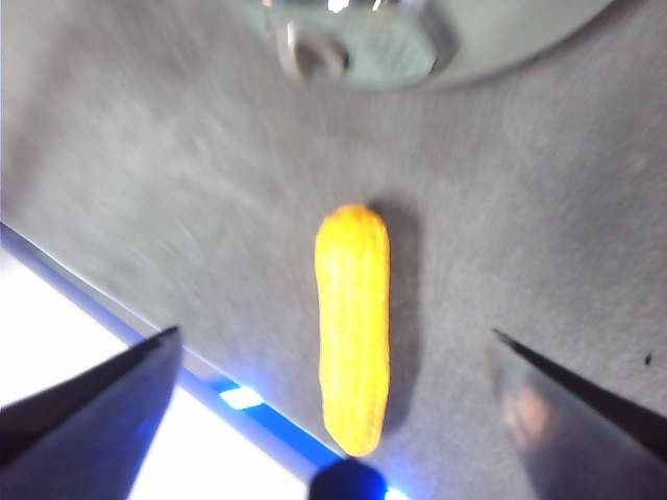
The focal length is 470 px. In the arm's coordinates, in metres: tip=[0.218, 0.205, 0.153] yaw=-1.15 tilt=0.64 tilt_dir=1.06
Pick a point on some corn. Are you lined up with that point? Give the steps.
Corn: pixel (352, 240)
Spot straight below the gripper: (442, 327)
Gap right in the image ≈ -0.038 m
Gap up in the image ≈ 0.045 m
Image right, in the arm's axes = (cos(yaw), sin(yaw)) = (cos(-1.15), sin(-1.15)) = (0.408, -0.913)
Image up, in the arm's axes = (-sin(yaw), cos(yaw)) = (0.913, 0.408)
Move = gap right · image right + gap up · image up = -0.038 · (0.408, -0.913) + 0.045 · (0.913, 0.408) = (0.026, 0.053) m
Goal = tip + move = (0.218, 0.205) + (0.026, 0.053) = (0.244, 0.258) m
Length of the move = √(0.026² + 0.053²) = 0.059 m
Lined up (within 0.02 m)? 0.059 ≥ 0.02, so no
